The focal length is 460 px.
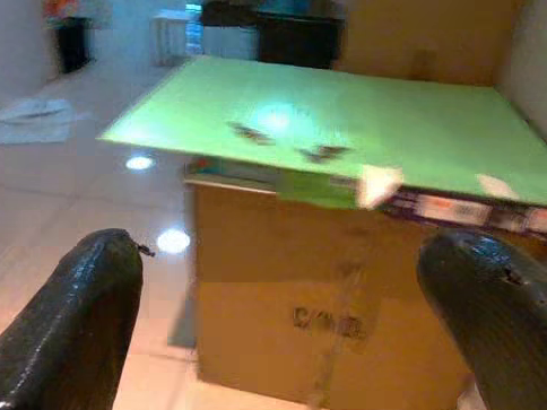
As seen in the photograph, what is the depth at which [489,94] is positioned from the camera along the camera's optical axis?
0.93 m

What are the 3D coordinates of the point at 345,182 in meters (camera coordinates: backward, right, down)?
(-0.577, 0.091, -0.027)

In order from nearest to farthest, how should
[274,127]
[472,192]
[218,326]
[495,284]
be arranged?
1. [495,284]
2. [472,192]
3. [274,127]
4. [218,326]

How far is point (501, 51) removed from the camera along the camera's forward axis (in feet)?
3.10

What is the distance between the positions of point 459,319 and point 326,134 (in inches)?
24.14

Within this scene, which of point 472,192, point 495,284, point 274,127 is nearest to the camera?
point 495,284

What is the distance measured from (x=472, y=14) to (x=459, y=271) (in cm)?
98.2

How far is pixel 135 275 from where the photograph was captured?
0.09 metres

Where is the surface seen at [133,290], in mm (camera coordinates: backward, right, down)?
(-93, -29, 18)

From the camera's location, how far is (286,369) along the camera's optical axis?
880mm

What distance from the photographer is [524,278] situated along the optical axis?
7.3 cm

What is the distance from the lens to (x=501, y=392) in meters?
0.08

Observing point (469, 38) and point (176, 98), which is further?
point (469, 38)

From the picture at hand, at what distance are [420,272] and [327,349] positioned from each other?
767mm

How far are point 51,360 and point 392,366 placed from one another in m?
0.85

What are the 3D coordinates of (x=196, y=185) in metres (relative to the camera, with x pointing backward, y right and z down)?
(-0.655, -0.111, -0.026)

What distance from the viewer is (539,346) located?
6.7cm

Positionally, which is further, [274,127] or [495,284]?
[274,127]

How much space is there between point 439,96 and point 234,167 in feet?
1.66

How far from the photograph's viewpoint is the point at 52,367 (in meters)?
0.06

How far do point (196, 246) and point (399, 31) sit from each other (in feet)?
2.00

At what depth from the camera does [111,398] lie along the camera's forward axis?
8.0 centimetres

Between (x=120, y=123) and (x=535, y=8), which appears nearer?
(x=120, y=123)
